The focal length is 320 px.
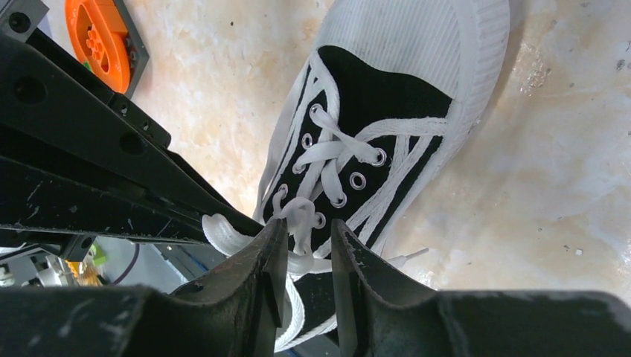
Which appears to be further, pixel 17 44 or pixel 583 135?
pixel 583 135

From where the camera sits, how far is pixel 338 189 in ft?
0.51

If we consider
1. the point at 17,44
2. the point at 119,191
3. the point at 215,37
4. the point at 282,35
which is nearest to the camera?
the point at 17,44

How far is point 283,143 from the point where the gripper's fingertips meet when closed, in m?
0.06

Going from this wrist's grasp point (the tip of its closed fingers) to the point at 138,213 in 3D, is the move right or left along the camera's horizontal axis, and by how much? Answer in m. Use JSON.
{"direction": "left", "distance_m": 0.063}

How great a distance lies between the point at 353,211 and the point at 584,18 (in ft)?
0.40

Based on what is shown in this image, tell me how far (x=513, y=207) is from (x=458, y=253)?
0.04m

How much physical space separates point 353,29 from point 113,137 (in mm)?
107

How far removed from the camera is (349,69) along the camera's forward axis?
151 millimetres

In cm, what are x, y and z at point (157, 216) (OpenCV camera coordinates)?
(-6.2, 1.4, 12.5)

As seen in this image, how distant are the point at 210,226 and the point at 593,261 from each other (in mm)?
174

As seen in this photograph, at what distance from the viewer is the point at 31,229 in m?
0.10

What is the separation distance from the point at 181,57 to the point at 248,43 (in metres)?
0.10

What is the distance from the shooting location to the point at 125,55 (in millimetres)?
355

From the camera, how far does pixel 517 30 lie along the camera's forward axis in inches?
5.47

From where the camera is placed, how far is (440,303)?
0.107 feet

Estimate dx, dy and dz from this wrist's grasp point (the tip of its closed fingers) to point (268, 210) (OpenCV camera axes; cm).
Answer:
(-2.1, -0.4, 2.4)

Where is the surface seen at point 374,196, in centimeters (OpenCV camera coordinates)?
(2.7, 0.7, 15.0)

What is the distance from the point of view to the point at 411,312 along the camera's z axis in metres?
0.03

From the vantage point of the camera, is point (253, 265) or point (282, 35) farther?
point (282, 35)

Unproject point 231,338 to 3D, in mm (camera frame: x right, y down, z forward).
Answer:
(-14, 25, 51)

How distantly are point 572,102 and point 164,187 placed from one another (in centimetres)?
17.1

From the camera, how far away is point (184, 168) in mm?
176

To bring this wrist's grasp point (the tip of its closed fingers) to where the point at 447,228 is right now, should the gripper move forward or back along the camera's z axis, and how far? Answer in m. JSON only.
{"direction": "forward", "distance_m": 0.040}

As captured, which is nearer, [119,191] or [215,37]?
[119,191]

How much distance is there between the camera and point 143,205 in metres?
0.12

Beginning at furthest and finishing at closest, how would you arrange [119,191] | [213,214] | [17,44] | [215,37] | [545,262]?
[215,37]
[545,262]
[213,214]
[119,191]
[17,44]
